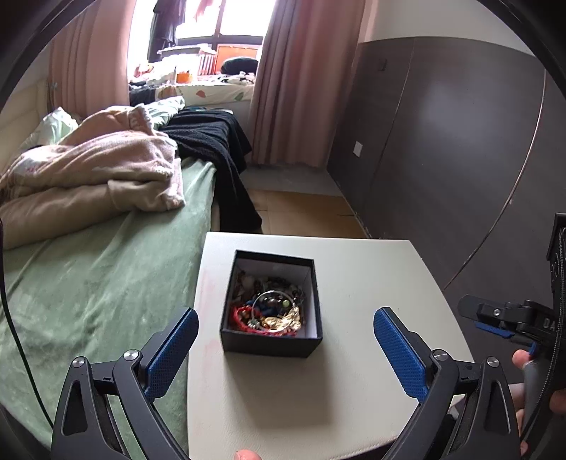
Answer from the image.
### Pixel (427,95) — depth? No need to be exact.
approximately 25 inches

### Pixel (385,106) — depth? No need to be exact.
approximately 36 inches

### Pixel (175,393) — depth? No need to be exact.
approximately 7 inches

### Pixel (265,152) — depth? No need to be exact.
approximately 59 inches

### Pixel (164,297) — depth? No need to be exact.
approximately 10 inches

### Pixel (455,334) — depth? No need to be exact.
approximately 11 inches

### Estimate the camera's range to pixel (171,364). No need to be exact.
approximately 3 inches

